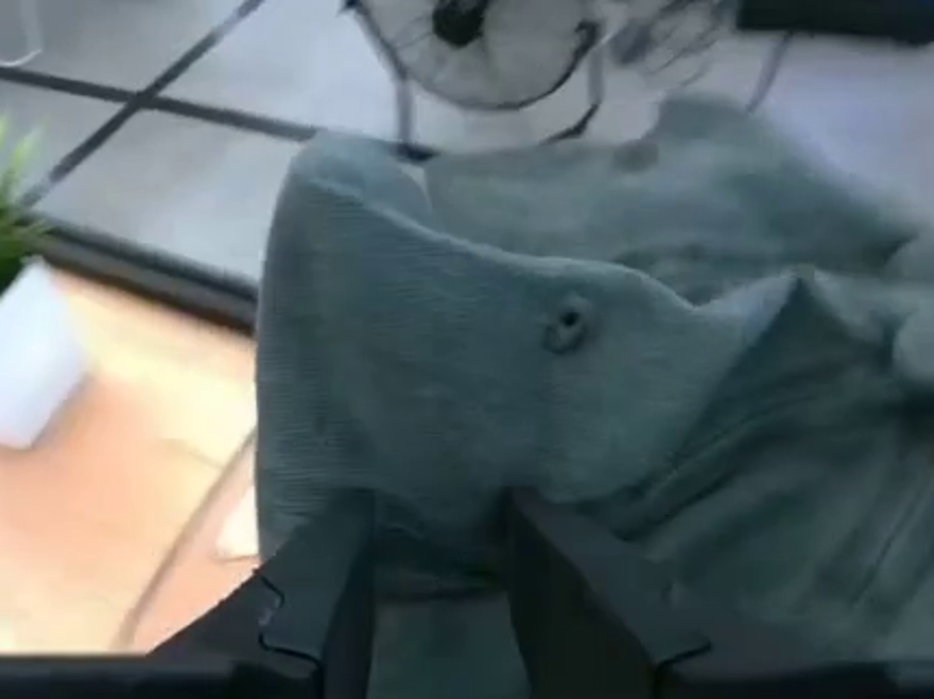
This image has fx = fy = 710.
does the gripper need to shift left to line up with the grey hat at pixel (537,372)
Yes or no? No.
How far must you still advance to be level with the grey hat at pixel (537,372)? Approximately 0.010 m.
